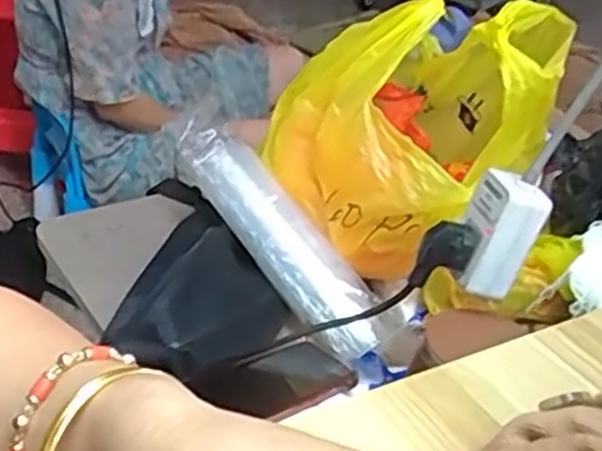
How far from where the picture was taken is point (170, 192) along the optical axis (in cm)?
98.3

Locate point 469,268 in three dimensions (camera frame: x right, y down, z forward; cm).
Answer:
(12.6, 3.3, 60.5)

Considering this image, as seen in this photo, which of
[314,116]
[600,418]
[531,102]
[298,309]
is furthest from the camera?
[314,116]

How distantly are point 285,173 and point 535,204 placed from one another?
320 millimetres

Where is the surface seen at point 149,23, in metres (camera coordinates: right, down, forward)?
(-0.269, -0.357, 1.402)

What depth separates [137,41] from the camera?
1368mm

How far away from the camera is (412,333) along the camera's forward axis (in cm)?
79.0

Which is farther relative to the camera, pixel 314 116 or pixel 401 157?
pixel 314 116

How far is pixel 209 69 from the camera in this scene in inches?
65.81

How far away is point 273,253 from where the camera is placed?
76.8 centimetres

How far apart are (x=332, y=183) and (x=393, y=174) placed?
0.068m

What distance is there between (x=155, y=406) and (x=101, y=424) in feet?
0.068

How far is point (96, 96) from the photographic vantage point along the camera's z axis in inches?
52.32

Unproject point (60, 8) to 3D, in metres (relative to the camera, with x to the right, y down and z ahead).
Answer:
(-0.391, -0.352, 1.271)

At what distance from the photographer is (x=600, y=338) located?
1.836ft

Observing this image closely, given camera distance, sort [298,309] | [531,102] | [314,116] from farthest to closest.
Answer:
[314,116], [298,309], [531,102]

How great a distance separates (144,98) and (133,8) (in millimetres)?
180

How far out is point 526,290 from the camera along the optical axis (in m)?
0.742

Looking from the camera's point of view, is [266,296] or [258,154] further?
[258,154]

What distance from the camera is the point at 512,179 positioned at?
605 millimetres

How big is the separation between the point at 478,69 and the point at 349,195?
0.642 ft

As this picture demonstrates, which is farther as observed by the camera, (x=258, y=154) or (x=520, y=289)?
(x=258, y=154)

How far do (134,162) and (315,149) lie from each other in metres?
0.705
